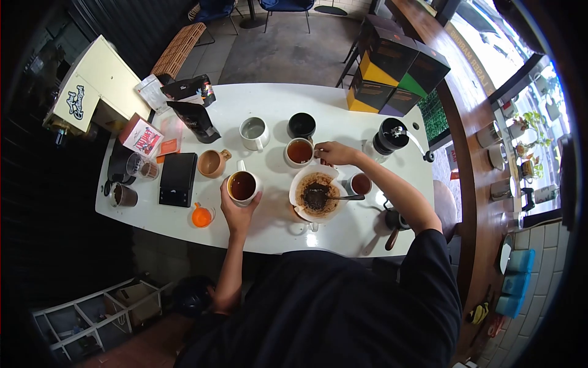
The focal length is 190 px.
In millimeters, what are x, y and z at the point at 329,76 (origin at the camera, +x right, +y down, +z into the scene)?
(459, -1168, 1788)

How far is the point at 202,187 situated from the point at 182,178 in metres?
0.07

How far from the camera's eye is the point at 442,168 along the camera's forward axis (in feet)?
5.28

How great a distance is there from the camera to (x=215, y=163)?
56.6 cm

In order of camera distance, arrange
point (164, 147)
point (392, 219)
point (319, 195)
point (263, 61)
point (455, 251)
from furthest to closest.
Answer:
point (263, 61) > point (455, 251) > point (164, 147) > point (392, 219) > point (319, 195)

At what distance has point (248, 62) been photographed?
1858 mm

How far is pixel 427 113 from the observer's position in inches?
43.82

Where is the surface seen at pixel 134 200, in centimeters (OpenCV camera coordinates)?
(-58.7, 6.4, 54.4)

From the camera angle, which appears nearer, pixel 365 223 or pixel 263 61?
pixel 365 223

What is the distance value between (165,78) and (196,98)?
202.7 centimetres

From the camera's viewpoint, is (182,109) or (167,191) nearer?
(182,109)

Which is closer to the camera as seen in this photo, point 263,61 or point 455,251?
point 455,251

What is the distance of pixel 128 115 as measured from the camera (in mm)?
480

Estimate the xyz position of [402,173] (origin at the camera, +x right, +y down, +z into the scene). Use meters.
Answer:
(0.402, -0.034, 0.574)

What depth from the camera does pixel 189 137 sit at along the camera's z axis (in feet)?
2.00

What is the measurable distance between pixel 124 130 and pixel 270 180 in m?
0.58

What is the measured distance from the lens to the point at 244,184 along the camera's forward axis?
0.46m

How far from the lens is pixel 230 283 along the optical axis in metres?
0.40

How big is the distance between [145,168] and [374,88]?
80.3 cm

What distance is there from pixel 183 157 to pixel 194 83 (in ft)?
0.85

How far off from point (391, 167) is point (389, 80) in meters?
0.29

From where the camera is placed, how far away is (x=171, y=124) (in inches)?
24.33

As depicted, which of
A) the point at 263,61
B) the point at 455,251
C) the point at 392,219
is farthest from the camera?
the point at 263,61
